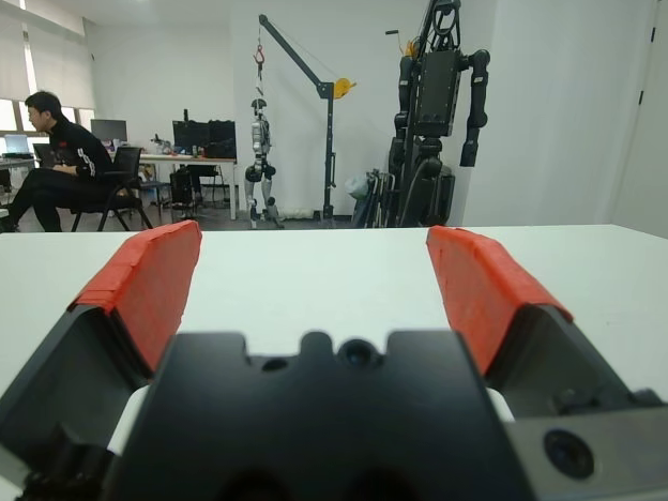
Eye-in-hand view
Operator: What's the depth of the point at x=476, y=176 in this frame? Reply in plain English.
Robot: Around 3.03 m.
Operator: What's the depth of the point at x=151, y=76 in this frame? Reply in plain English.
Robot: Around 3.84 m.
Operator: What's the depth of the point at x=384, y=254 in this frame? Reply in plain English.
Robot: Around 0.56 m.
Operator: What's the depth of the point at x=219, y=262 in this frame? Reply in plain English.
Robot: Around 0.48 m.
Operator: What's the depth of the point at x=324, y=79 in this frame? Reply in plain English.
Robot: Around 3.36 m.
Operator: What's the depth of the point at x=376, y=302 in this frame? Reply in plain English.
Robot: Around 0.38 m.
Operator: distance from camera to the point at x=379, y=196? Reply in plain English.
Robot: It's 3.68 m away.
